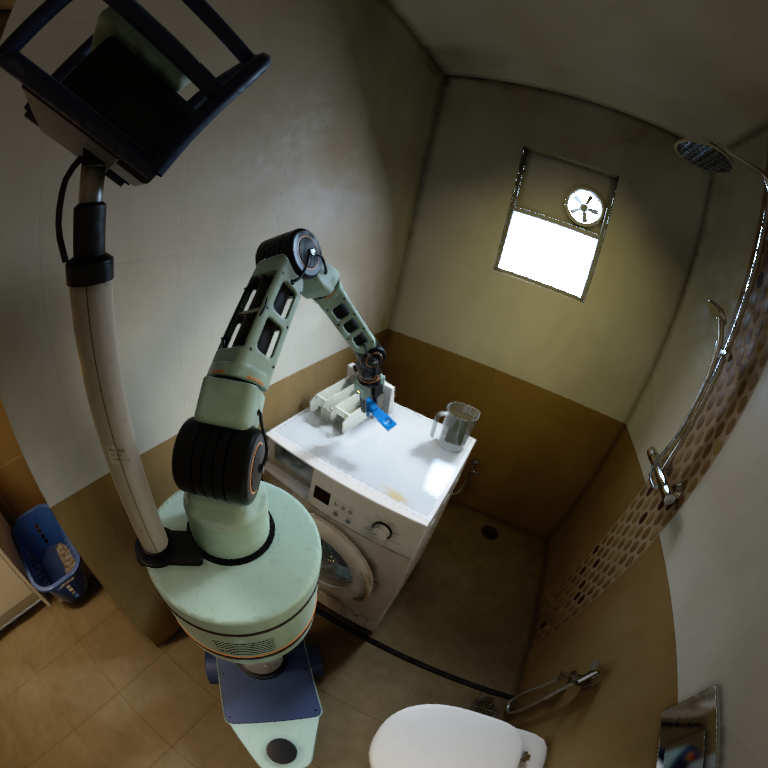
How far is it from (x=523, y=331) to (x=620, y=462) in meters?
0.826

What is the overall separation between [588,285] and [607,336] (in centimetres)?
26.3

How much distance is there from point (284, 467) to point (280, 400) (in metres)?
0.259

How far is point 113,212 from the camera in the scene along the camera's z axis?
0.450 metres

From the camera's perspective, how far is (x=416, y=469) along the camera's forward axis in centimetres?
109.0

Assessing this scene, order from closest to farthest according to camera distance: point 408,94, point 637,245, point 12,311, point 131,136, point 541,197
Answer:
point 131,136 < point 12,311 < point 408,94 < point 637,245 < point 541,197

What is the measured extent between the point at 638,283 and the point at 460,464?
1196mm

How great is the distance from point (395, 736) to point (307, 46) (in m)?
1.912

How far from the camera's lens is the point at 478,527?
197.7 centimetres

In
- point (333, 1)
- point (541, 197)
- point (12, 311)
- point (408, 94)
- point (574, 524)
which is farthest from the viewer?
point (574, 524)

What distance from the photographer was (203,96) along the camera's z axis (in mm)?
288

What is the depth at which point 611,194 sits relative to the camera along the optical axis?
119.6 centimetres

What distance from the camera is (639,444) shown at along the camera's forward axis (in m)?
1.239

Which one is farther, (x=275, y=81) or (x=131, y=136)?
(x=275, y=81)

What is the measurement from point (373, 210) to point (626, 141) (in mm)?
1264

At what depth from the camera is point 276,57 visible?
552mm

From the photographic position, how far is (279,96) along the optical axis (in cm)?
63.8

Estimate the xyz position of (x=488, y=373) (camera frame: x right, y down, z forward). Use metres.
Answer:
(0.553, -0.056, 1.763)

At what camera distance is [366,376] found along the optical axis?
958 millimetres

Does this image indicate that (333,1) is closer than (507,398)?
Yes

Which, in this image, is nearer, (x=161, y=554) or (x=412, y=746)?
(x=161, y=554)

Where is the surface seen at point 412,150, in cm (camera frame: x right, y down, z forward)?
(13.3, -109.1, 134.8)

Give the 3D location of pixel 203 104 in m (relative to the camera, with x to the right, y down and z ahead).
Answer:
(-0.147, -0.227, 0.186)
